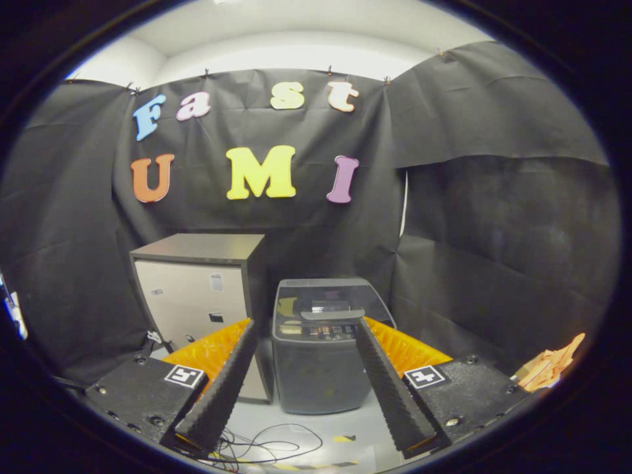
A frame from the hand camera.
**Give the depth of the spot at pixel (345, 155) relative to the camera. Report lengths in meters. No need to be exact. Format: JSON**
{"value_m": 1.06}

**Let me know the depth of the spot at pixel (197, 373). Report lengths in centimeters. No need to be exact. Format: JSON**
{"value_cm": 6}

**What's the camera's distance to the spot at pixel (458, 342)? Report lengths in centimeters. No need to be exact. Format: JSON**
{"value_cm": 67}

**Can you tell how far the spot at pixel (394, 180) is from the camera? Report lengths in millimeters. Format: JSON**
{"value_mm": 1070}

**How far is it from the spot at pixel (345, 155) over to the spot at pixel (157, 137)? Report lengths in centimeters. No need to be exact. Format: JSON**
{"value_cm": 113}

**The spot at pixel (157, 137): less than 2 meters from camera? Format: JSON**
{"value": true}

